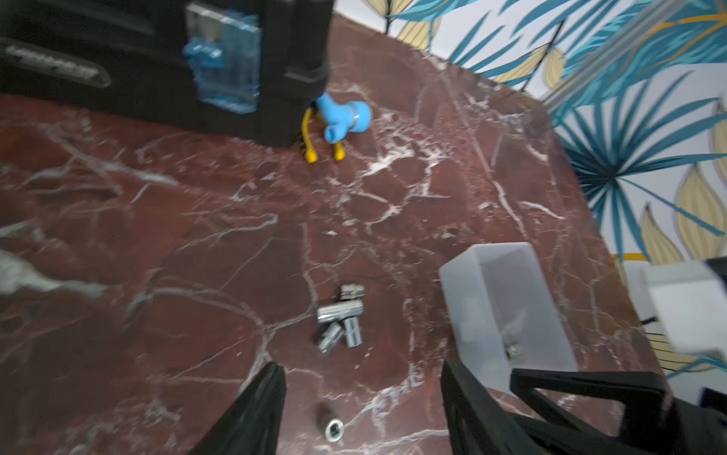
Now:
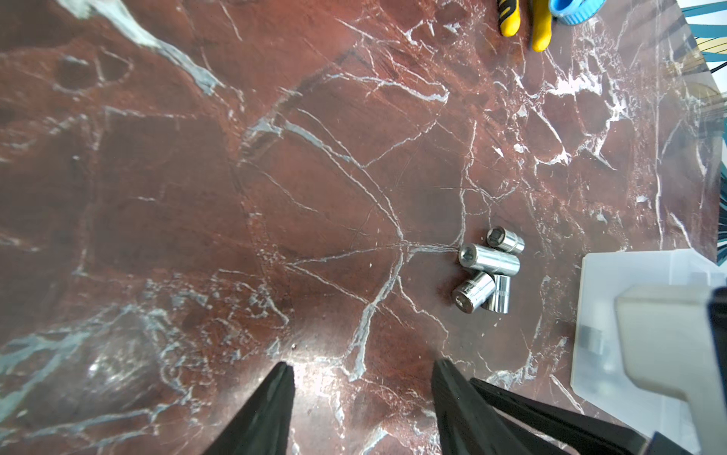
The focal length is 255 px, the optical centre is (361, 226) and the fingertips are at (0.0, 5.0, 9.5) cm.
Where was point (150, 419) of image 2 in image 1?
out of view
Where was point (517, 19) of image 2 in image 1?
[313, 152]
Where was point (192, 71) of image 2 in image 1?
[85, 289]
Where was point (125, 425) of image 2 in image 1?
out of view
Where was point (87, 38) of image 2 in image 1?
[16, 302]
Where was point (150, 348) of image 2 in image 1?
out of view
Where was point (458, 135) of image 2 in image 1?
[292, 238]
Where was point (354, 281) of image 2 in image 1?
[228, 370]
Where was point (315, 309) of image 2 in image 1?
[199, 402]
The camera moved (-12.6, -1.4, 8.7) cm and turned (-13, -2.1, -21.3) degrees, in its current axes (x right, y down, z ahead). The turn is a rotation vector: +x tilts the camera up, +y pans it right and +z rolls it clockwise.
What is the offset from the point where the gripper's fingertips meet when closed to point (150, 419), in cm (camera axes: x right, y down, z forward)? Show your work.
In image 1: out of view, so can't triangulate
Depth ≈ 10.6 cm
Right of the camera ≈ -8.8 cm
Down from the camera ≈ 7.5 cm
From the fingertips = (right, down, depth) - fingertips = (-8.8, 7.5, 10.6) - (0.0, 5.0, 9.5) = (-8.8, 2.5, 1.1) cm
Between the fingers? no
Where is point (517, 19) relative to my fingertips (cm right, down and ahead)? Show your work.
In image 1: (313, 152)
Lens distortion: small
Without the rotation = (313, 152) rotated by (13, 2.1, 21.3) degrees = (362, 73)
Disparity in x = 362 - 517 = -155 px
Pixels from centre = 362 - 361 = 1 px
Depth = (focal length · move right - pixels from centre · move ahead) / disparity = (255 · (-12.6) - 1 · 8.7) / (-155) = (-3213 - 8.7) / (-155) = -3221.7 / (-155) = 20.8 cm
Right of the camera ≈ 12.8 cm
Down from the camera ≈ -15.9 cm
From the fingertips = (right, down, depth) - fingertips = (12.8, -15.9, 20.8) - (0.0, 5.0, 9.5) = (12.8, -20.9, 11.3) cm
Between the fingers? no
